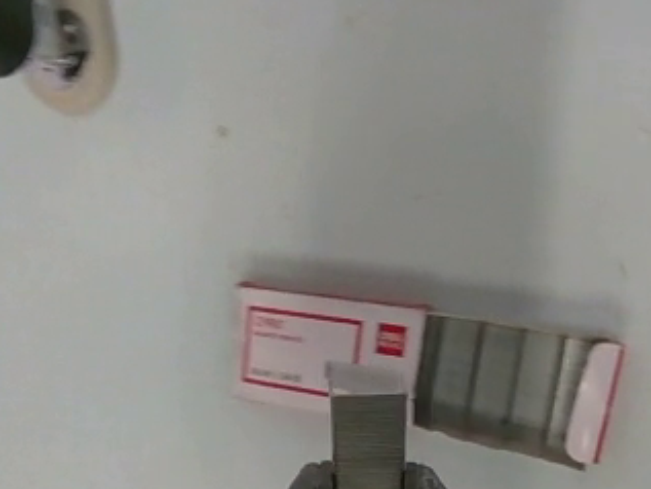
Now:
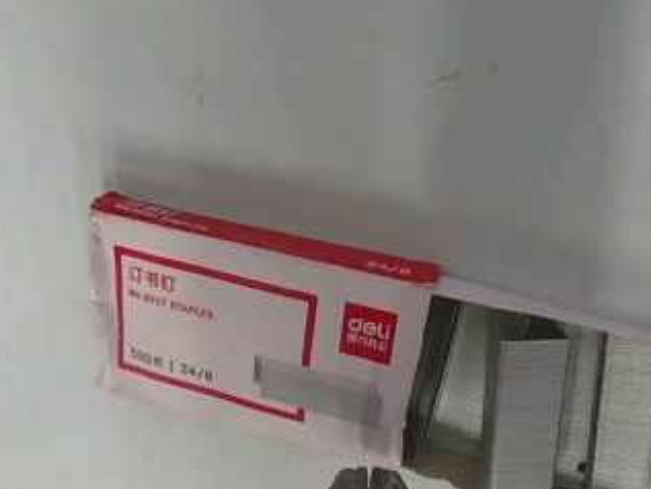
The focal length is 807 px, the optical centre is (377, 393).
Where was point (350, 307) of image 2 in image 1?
[381, 325]
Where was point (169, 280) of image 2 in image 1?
[279, 322]
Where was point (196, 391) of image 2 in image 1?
[289, 390]
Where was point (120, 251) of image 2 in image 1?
[251, 309]
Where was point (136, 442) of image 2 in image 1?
[245, 444]
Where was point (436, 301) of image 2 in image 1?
[430, 317]
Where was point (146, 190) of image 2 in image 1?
[267, 280]
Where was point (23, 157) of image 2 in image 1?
[198, 268]
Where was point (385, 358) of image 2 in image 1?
[400, 353]
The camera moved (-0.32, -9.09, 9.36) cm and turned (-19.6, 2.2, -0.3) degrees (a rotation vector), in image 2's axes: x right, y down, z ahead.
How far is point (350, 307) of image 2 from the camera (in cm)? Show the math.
In image 1: (381, 325)
Lens distortion: small
Corrected for the turn = (381, 325) rotated by (19.6, -2.2, 0.3) degrees = (350, 26)
Parallax in y = 26 − 307 = -281 px
Pixels from centre = 26 − 393 = -367 px
Depth = (focal length × move down − pixels from centre × move ahead) / parallax = (807 × (-9.09) − (-367) × 9.36) / (-281) = (-7335.63 − (-3435.12)) / (-281) = -3900.51 / (-281) = 13.9 cm
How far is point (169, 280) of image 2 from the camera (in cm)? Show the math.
In image 1: (279, 322)
Lens distortion: small
Corrected for the turn = (279, 322) rotated by (19.6, -2.2, 0.3) degrees = (237, 21)
Parallax in y = 21 − 280 = -259 px
Pixels from centre = 21 − 393 = -372 px
Depth = (focal length × move down − pixels from centre × move ahead) / parallax = (807 × (-9.09) − (-372) × 9.36) / (-259) = (-7335.63 − (-3481.92)) / (-259) = -3853.71 / (-259) = 14.9 cm
